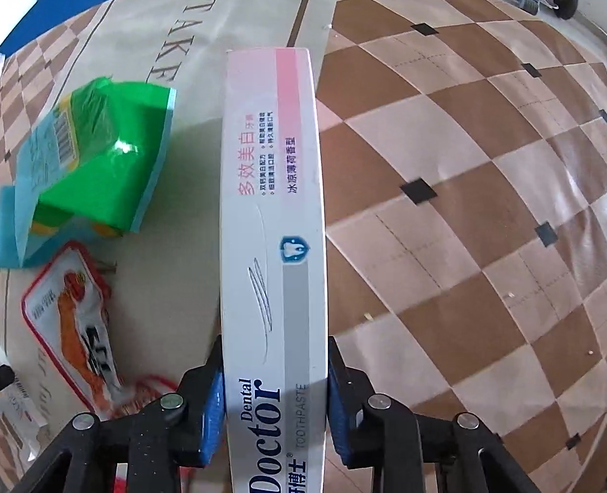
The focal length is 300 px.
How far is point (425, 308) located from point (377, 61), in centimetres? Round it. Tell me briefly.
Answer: A straight line from point (425, 308) to point (377, 61) would be 13 centimetres long.
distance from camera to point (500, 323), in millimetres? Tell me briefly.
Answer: Point (500, 323) has a depth from the camera of 120 millimetres.
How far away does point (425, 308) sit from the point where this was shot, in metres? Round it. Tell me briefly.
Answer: From the lens, point (425, 308) is about 0.13 metres away.
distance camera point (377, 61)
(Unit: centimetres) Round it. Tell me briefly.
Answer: The range from the camera to point (377, 61) is 14 centimetres.
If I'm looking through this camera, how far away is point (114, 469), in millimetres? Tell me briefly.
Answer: Point (114, 469) has a depth from the camera of 53 millimetres.
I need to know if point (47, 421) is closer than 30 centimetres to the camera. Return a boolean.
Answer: true
